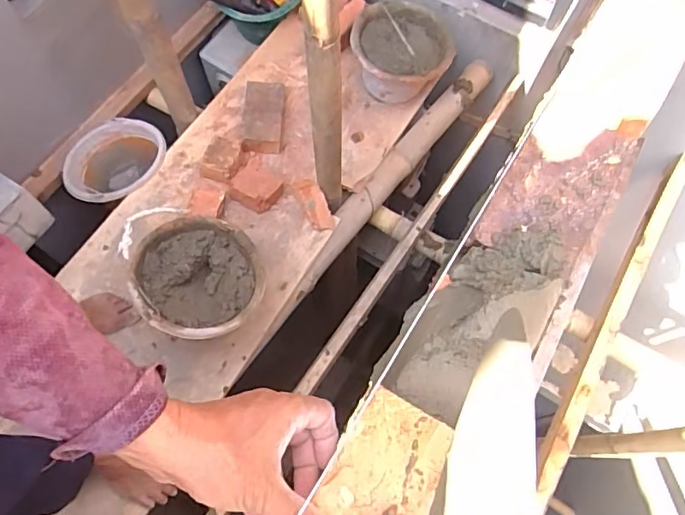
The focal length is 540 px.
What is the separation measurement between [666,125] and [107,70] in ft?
4.775

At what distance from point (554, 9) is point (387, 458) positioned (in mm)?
1410

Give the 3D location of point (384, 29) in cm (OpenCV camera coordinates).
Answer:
(10.8, -58.5, 139.6)

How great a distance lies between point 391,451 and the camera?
1.215 feet

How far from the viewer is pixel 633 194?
155.4 centimetres

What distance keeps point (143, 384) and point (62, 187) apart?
119.0 centimetres

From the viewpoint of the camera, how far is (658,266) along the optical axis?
1.813 m

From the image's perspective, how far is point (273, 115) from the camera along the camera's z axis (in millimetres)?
1369

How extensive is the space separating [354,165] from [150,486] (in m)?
0.855

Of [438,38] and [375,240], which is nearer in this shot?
[438,38]

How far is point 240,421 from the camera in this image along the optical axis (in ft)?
1.137

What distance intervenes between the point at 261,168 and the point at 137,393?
1097 mm

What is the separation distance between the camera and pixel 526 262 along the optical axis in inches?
19.14

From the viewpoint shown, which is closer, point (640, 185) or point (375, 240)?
point (640, 185)

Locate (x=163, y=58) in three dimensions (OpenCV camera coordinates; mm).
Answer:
(-386, -430, 1175)

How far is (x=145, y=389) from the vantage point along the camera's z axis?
31.1 cm

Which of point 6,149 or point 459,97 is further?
point 459,97

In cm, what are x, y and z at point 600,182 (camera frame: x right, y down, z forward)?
(25.8, -7.5, 54.4)

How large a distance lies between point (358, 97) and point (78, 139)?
74.2cm

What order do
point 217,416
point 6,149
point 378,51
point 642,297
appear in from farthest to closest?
point 642,297
point 378,51
point 6,149
point 217,416

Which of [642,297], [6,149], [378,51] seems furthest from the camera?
[642,297]

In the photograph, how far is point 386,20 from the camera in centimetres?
139.1

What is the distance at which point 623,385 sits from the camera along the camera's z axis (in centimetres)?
245.6
